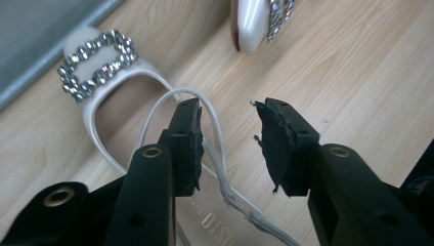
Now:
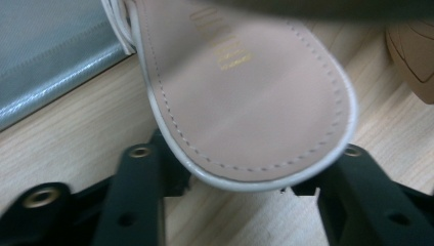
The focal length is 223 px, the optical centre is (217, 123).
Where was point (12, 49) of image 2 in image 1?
out of view
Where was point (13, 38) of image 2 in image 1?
out of view
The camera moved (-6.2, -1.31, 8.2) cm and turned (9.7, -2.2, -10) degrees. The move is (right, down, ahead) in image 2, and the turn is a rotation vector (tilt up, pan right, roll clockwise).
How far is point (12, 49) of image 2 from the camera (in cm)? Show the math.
Same point in image 1: out of view, so can't triangulate
Depth ≈ 12.6 cm
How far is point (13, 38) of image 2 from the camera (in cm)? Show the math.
Same point in image 1: out of view, so can't triangulate
Depth ≈ 12.9 cm
